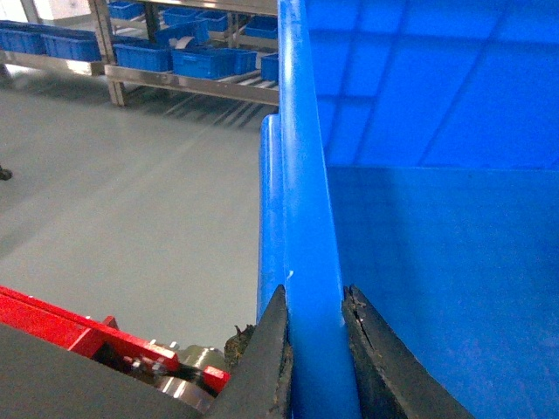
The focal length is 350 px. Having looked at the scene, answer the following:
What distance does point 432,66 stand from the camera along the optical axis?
0.241 metres

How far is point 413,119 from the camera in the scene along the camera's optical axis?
0.285m

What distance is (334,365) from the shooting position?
0.264 feet

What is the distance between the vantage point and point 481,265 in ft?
0.934

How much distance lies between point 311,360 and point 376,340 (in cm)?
1.6

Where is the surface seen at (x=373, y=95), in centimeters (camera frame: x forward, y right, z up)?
(26.2, 6.4, 9.2)

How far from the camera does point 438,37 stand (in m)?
0.225

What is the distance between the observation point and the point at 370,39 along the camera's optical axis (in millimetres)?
226

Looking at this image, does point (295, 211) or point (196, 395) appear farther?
point (196, 395)

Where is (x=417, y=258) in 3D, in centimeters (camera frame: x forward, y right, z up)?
(28.5, 10.4, -3.3)

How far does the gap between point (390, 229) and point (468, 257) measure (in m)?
0.066

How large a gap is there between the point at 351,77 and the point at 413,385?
227mm

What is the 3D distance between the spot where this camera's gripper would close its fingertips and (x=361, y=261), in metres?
0.188

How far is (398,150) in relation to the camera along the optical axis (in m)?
0.318

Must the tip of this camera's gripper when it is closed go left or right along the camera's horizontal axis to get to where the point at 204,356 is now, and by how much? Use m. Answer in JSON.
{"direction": "left", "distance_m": 0.092}

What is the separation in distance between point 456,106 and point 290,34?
0.163 m

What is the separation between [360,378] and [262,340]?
0.025 m

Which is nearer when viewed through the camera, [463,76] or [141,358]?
[463,76]

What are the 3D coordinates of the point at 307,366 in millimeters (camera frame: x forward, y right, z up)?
(80, 4, -34)

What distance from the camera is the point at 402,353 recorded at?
0.072 m

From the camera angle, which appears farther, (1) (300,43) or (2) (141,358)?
(2) (141,358)

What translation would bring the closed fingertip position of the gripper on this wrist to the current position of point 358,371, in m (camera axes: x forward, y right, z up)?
(-0.019, 0.008, -0.013)

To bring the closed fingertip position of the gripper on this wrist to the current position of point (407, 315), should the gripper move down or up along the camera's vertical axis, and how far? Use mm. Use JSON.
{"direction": "down", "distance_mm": 48}

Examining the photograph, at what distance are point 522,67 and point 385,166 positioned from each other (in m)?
0.127

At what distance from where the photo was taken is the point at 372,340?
75 mm

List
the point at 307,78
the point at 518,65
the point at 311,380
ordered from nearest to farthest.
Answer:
1. the point at 311,380
2. the point at 307,78
3. the point at 518,65

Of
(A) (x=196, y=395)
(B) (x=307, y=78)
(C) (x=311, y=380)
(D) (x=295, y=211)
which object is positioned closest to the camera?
(C) (x=311, y=380)
